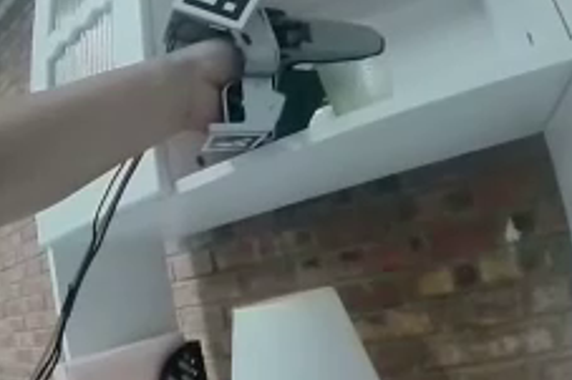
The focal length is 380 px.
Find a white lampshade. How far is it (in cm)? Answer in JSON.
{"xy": [298, 351], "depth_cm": 43.6}
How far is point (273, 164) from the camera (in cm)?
37.4
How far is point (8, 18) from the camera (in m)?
1.27
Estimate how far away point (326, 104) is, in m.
0.38
